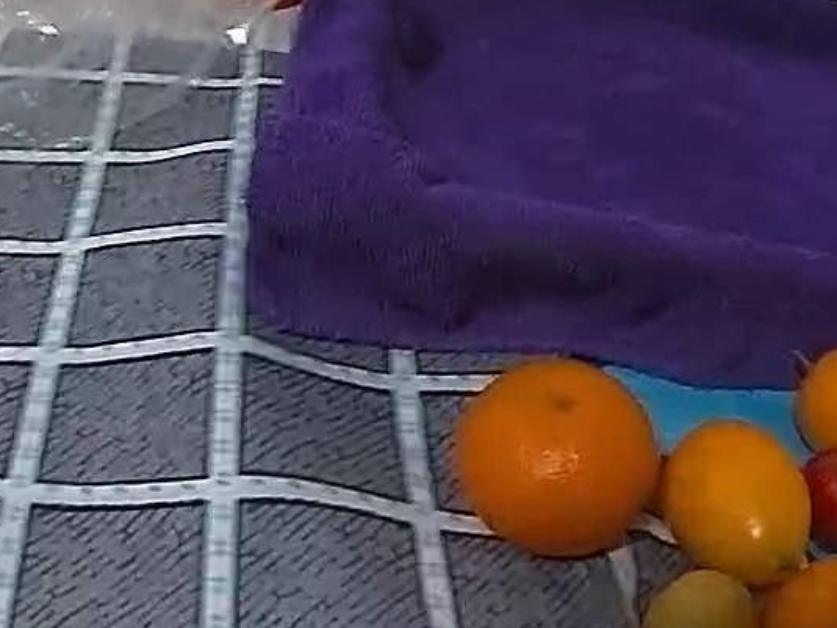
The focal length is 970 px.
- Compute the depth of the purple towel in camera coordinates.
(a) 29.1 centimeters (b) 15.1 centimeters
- a
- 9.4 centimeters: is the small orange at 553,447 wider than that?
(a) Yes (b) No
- b
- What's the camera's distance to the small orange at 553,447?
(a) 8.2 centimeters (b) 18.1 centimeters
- b
